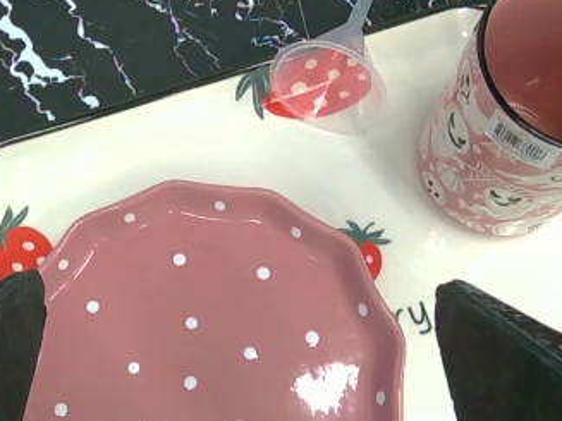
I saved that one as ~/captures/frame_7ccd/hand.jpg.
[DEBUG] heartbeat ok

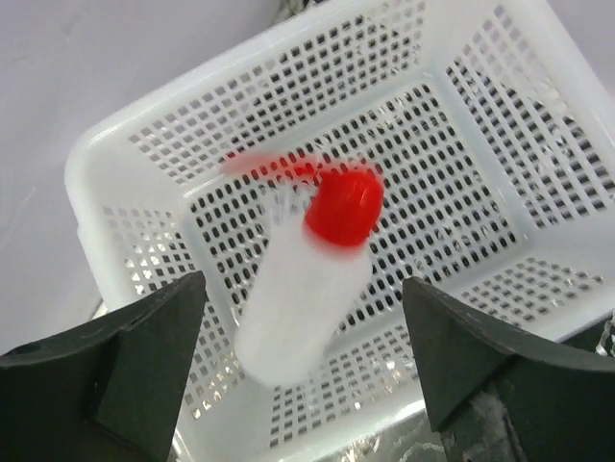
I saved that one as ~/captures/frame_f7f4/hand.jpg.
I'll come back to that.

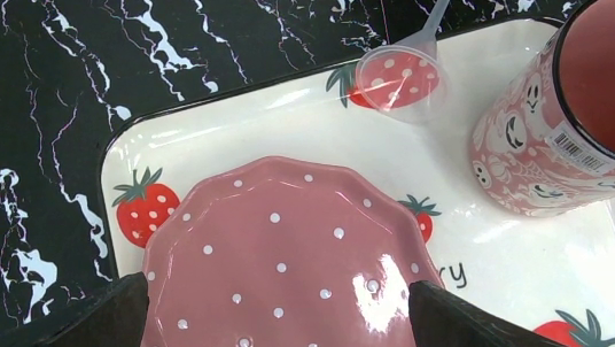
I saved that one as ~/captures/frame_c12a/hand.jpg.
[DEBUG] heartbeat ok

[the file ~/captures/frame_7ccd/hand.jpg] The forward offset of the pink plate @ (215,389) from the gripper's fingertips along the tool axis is sixty-one millimetres.
